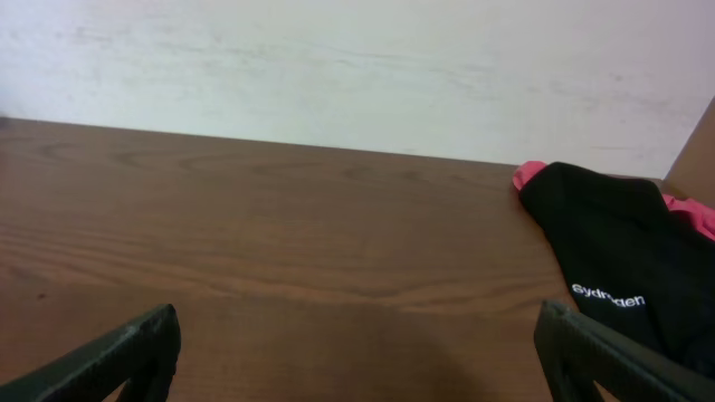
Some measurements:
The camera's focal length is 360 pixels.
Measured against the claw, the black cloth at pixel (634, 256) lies right.
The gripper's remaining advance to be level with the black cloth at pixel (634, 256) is 26 cm.
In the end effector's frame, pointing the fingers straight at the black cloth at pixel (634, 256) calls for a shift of 30 cm right and 15 cm down.
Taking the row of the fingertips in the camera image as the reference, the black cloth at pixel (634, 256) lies above it.
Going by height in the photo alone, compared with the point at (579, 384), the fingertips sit higher.
